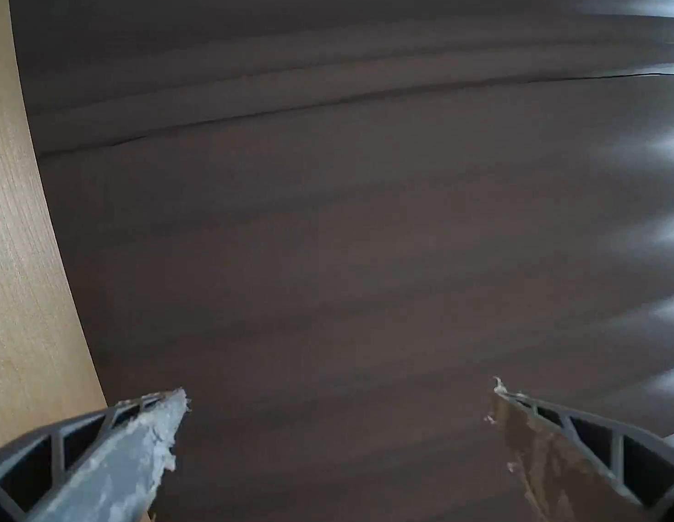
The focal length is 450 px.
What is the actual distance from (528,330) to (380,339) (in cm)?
38.0

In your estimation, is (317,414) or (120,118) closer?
(120,118)

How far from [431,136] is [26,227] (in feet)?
2.626

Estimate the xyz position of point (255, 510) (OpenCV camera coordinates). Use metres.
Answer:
(-0.198, 0.599, 1.020)

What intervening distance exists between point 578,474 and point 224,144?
90.5cm

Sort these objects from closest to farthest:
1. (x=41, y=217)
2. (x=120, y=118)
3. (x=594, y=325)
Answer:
1. (x=41, y=217)
2. (x=120, y=118)
3. (x=594, y=325)

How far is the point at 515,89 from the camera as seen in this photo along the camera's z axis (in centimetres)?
96.7

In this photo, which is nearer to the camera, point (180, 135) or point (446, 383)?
point (180, 135)

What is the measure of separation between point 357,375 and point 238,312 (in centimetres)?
30.6

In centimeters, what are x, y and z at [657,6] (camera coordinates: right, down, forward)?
(80.6, -65.0, 97.9)

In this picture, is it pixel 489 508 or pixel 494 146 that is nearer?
pixel 494 146

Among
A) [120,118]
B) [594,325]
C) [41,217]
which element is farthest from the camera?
[594,325]

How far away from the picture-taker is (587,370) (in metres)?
1.120

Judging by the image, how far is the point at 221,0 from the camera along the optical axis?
0.832 m

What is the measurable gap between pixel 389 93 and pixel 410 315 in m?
0.486

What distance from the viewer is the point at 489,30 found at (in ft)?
3.036

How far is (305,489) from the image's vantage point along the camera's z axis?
3.377 ft

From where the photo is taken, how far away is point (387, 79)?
2.997 ft

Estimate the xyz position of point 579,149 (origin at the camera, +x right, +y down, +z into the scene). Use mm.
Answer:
(578, -268, 1018)

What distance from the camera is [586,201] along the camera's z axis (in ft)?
3.423

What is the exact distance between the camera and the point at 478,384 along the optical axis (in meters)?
1.065

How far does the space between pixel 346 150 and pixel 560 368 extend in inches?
30.48

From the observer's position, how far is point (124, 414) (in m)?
0.091
